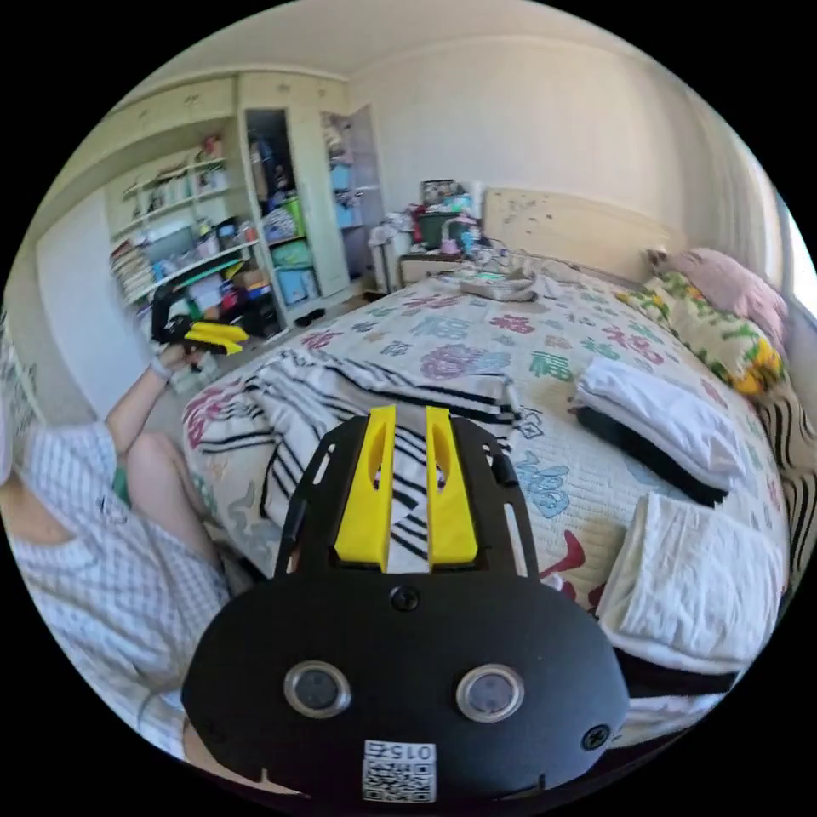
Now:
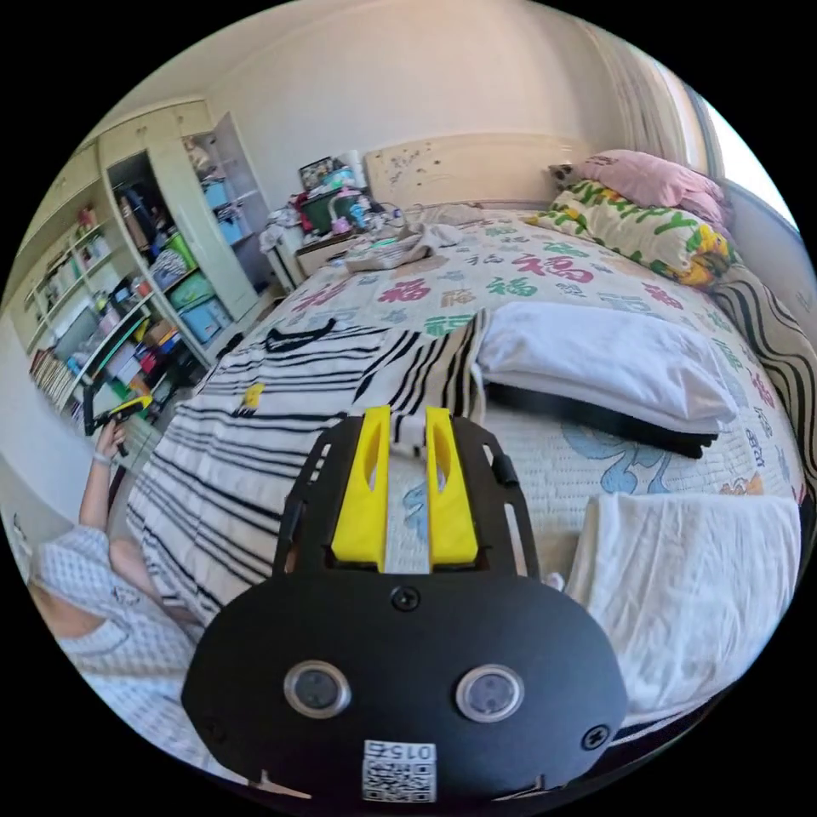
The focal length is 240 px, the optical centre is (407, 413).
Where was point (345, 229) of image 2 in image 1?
[452, 251]
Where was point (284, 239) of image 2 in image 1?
[393, 241]
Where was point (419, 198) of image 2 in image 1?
[525, 245]
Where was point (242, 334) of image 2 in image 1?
[324, 311]
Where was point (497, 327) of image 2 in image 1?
[595, 366]
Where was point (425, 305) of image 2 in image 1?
[530, 339]
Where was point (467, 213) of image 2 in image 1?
[566, 272]
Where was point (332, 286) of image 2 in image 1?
[442, 297]
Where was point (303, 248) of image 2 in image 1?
[408, 255]
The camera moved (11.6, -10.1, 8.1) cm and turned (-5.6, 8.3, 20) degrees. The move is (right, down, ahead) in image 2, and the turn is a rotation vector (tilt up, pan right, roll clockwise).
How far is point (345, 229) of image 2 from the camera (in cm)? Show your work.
In image 1: (452, 251)
Lens distortion: too large to triangulate
Estimated depth ≈ 161.3 cm
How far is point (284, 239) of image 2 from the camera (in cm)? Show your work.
In image 1: (393, 241)
Lens distortion: too large to triangulate
Estimated depth ≈ 167.0 cm
